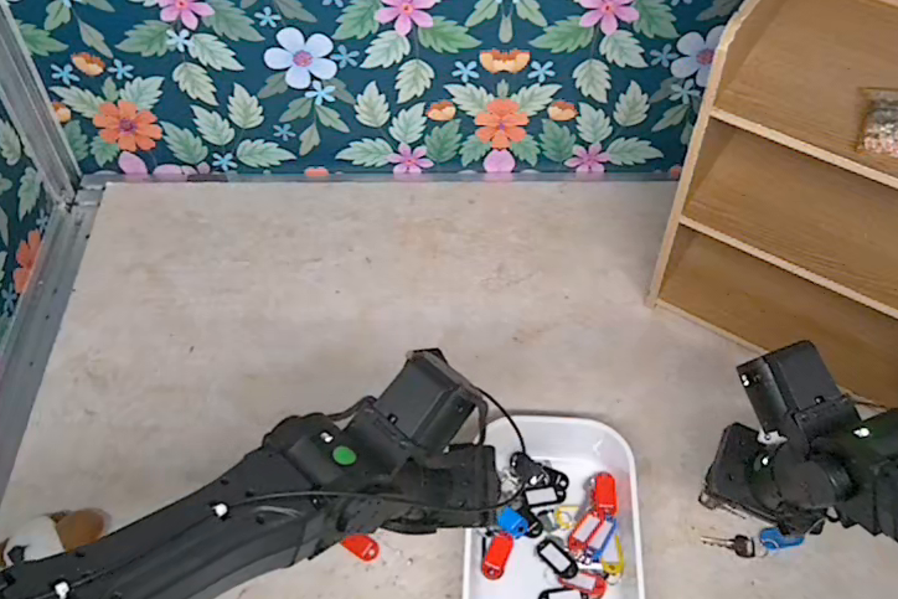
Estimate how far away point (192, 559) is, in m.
0.501
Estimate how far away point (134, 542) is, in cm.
49.4
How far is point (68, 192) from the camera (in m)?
1.250
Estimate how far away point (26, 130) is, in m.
1.172
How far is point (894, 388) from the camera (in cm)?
100.7
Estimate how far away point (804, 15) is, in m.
0.933
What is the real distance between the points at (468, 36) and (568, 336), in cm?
38.2
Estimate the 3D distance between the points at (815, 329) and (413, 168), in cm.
55.6
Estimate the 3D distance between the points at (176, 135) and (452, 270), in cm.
41.4
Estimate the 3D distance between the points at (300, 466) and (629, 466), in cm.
42.6
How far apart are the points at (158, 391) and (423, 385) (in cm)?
49.9
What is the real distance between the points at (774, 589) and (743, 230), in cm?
35.9
